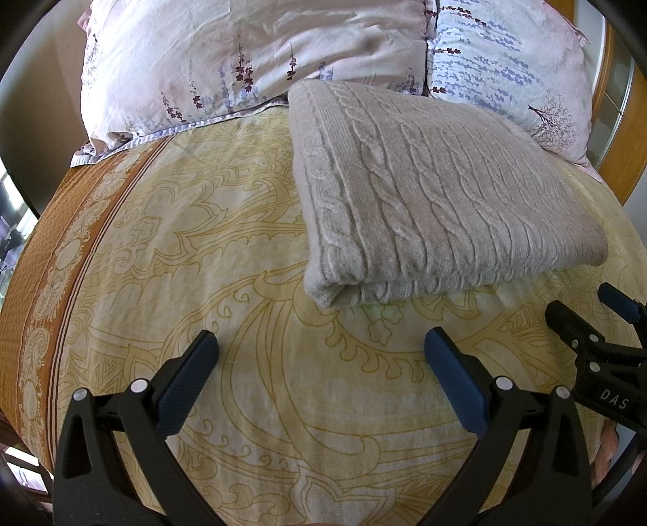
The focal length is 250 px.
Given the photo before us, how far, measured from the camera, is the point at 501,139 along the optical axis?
0.479 ft

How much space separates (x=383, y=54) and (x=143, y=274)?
1.080 ft

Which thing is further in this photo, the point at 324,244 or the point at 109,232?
the point at 109,232

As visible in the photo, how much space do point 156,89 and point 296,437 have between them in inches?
13.98

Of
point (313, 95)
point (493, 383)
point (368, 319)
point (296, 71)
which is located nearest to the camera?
point (493, 383)

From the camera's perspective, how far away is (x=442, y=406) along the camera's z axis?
0.095 meters

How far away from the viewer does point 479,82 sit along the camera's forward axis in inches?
8.29

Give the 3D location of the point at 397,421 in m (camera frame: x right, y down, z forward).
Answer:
(0.034, 0.070, 0.092)

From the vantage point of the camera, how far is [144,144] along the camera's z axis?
259 millimetres

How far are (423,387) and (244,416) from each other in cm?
8.4

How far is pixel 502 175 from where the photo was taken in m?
0.127

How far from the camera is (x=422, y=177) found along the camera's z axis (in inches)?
4.63

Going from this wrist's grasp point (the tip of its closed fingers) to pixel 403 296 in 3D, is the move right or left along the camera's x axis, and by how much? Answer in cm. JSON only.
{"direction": "right", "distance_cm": 4.1}

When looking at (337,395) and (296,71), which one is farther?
(296,71)

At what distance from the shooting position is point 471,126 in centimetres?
14.2

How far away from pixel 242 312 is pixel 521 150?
251mm

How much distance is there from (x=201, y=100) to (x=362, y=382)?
1.060 feet

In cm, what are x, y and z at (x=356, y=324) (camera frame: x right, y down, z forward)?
(1.7, 2.9, 12.1)

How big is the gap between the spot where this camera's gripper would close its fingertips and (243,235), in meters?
0.076

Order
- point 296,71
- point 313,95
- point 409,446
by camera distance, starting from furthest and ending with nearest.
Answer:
point 296,71 > point 313,95 > point 409,446

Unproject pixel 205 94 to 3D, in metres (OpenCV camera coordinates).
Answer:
(-0.138, -0.201, 0.220)

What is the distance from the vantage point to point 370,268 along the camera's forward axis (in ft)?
0.312

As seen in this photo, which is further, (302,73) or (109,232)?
(302,73)

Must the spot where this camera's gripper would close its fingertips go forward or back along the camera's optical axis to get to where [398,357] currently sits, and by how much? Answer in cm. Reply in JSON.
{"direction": "back", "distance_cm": 2.0}

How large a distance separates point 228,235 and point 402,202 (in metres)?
0.107

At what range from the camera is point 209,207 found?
168mm

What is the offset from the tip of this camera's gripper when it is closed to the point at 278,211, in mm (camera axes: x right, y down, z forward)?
(-29, -71, 33)
